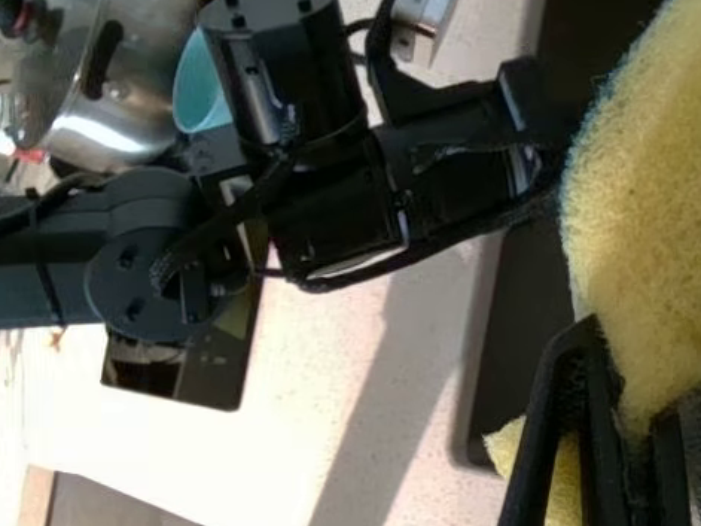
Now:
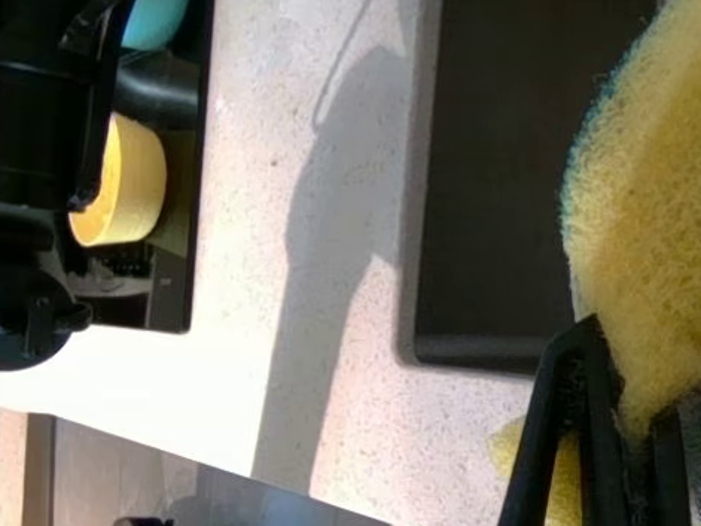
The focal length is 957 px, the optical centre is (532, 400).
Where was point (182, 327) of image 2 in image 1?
[231, 405]
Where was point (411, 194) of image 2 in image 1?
[478, 304]
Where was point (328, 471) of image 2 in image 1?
out of view
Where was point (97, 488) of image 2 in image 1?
out of view
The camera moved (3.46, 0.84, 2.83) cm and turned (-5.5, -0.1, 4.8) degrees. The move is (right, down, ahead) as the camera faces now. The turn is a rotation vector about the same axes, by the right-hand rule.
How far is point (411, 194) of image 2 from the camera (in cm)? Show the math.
Same point in image 1: (478, 304)
Lens distortion: small
Without the rotation = (478, 304) rotated by (5.5, 0.1, -4.8) degrees = (467, 215)
Disparity in x = 467 − 411 = 56 px
Pixels from centre = 467 − 532 = -65 px
Depth = (focal length × move right − pixels from centre × move ahead) ÷ disparity = (957 × 3.46 − (-65) × 2.83) ÷ 56 = (3311.22 − (-183.95)) ÷ 56 = 3495.17 ÷ 56 = 62.4 cm
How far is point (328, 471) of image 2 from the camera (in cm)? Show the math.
Same point in image 1: out of view, so can't triangulate
Depth by eye ≈ 67.4 cm
